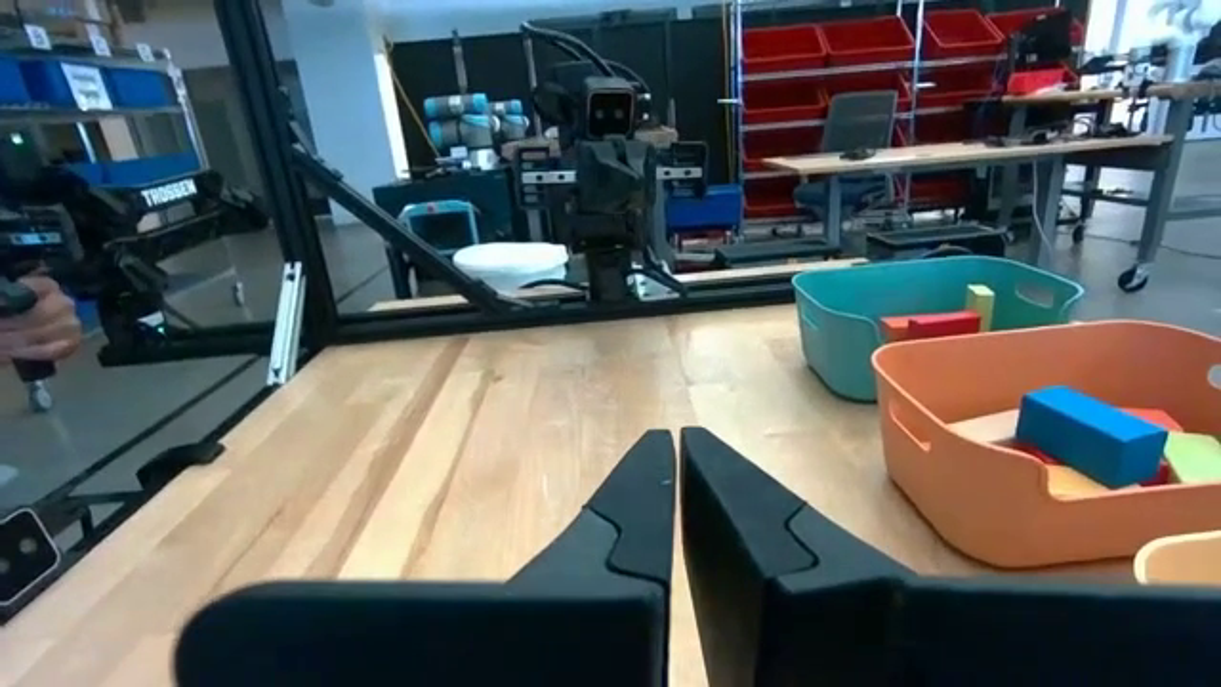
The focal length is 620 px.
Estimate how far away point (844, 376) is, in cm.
50.1
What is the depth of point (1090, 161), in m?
3.248
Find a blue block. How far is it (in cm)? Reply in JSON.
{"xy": [1099, 439], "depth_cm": 32.2}
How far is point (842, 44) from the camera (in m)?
4.065
